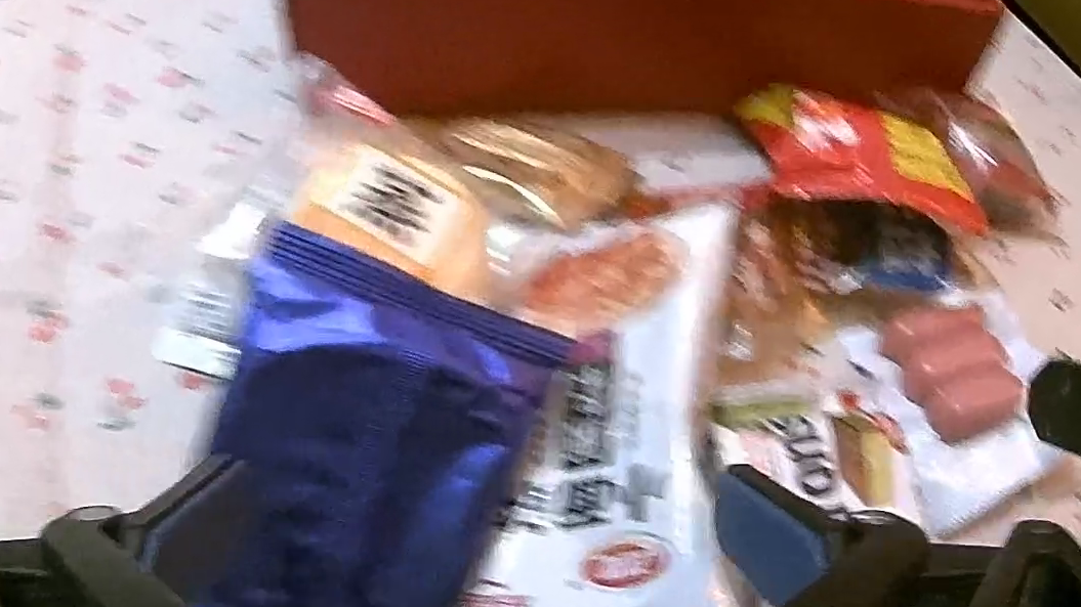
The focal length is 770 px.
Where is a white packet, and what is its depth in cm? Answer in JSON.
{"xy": [606, 578], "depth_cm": 16.4}
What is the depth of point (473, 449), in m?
0.175
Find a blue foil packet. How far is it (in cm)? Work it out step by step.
Location: (384, 402)
Opposite edges: (220, 416), (492, 530)
Size in pixels = √((492 − 220)² + (530 − 416)²) = 295 px
Physical size ≈ 6.9 cm
Depth = focal length × physical size / size in pixels = 770 × 6.9 / 295 = 18.0 cm
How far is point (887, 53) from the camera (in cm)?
26.6
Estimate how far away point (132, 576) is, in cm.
7.8
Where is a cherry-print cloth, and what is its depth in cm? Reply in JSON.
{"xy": [111, 88], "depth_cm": 29.9}
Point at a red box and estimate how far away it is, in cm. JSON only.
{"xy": [538, 18], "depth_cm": 25.5}
